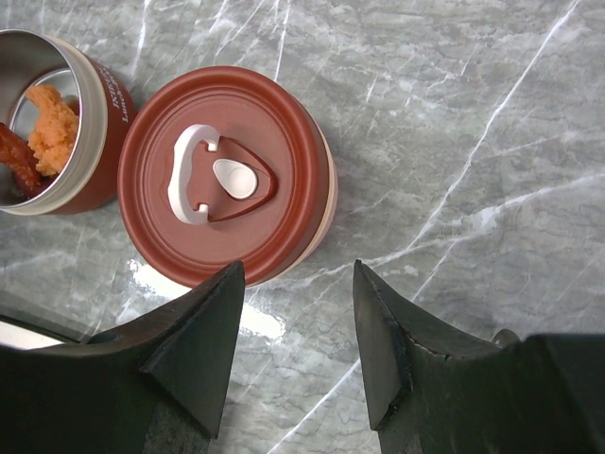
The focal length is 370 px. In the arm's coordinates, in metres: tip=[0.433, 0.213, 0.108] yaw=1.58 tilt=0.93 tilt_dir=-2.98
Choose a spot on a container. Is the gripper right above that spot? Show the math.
Container: at (34, 59)
Spot straight below the gripper: (332, 259)
Error right in the image ≈ -0.201 m
Error up in the image ≈ 0.137 m
Image right, in the arm's axes = (cos(yaw), sin(yaw)) = (cos(1.58), sin(1.58)) = (-0.009, 1.000)
Image up, in the arm's axes = (-sin(yaw), cos(yaw)) = (-1.000, -0.009)
Move = error right * image right + error up * image up = -0.201 * (-0.009, 1.000) + 0.137 * (-1.000, -0.009) = (-0.135, -0.202) m
Goal = tip + move = (0.433, 0.213) + (-0.135, -0.202) = (0.298, 0.011) m
Distance to move = sqrt((-0.135)^2 + (-0.202)^2) = 0.243 m
Lined up (within 0.02 m)? 0.243 >= 0.02, so no
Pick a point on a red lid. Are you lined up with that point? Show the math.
Red lid: at (263, 229)
Spot straight below the gripper: (332, 259)
Error right in the image ≈ -0.024 m
Error up in the image ≈ 0.018 m
Image right, in the arm's axes = (cos(yaw), sin(yaw)) = (cos(1.58), sin(1.58)) = (-0.009, 1.000)
Image up, in the arm's axes = (-sin(yaw), cos(yaw)) = (-1.000, -0.009)
Move = error right * image right + error up * image up = -0.024 * (-0.009, 1.000) + 0.018 * (-1.000, -0.009) = (-0.018, -0.024) m
Goal = tip + move = (0.433, 0.213) + (-0.018, -0.024) = (0.415, 0.189) m
Distance to move = sqrt((-0.018)^2 + (-0.024)^2) = 0.030 m
Lined up (within 0.02 m)? 0.030 >= 0.02, so no
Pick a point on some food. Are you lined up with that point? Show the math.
Food: at (53, 136)
Spot straight below the gripper: (332, 259)
Error right in the image ≈ -0.168 m
Error up in the image ≈ 0.078 m
Image right, in the arm's axes = (cos(yaw), sin(yaw)) = (cos(1.58), sin(1.58)) = (-0.009, 1.000)
Image up, in the arm's axes = (-sin(yaw), cos(yaw)) = (-1.000, -0.009)
Move = error right * image right + error up * image up = -0.168 * (-0.009, 1.000) + 0.078 * (-1.000, -0.009) = (-0.076, -0.169) m
Goal = tip + move = (0.433, 0.213) + (-0.076, -0.169) = (0.357, 0.044) m
Distance to move = sqrt((-0.076)^2 + (-0.169)^2) = 0.185 m
Lined up (within 0.02 m)? 0.185 >= 0.02, so no
